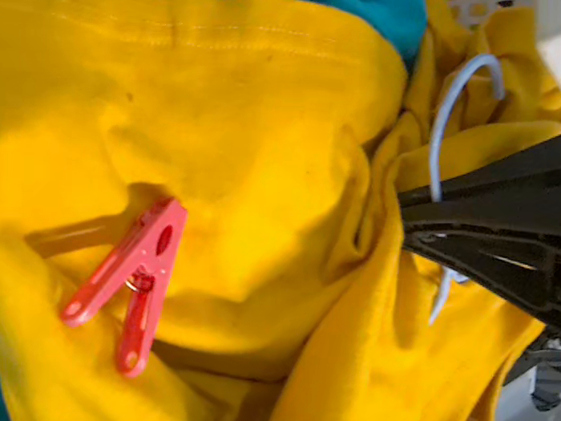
- If you measured straight from the surface at x=249, y=125 to the surface at x=483, y=332 with a ruler, what would you get, in cm?
- Approx. 15.6 centimetres
- Is it the case that the surface at x=268, y=225 is closer to the camera than the surface at x=532, y=405? Answer yes or no.
- Yes
- Give me the depth of the surface at x=249, y=125. Answer in cm.
- Approx. 20.2 centimetres
- Estimate, in the real 3D scene, the distance from the surface at x=268, y=225 to the surface at x=18, y=9. Answer in cm.
- Approx. 11.6 centimetres
- Which is nearer to us in this shot, the surface at x=18, y=9 or the surface at x=312, y=34?
- The surface at x=18, y=9
